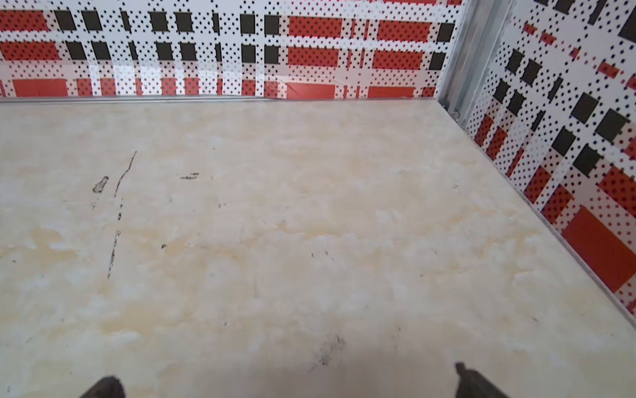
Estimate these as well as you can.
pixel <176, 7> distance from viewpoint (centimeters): 38
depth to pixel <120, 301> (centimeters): 21
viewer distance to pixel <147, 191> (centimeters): 29
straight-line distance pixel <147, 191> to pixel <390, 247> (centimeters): 21
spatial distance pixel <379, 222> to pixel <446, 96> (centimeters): 28
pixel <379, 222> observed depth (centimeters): 28
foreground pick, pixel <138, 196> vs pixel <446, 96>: pixel <138, 196>
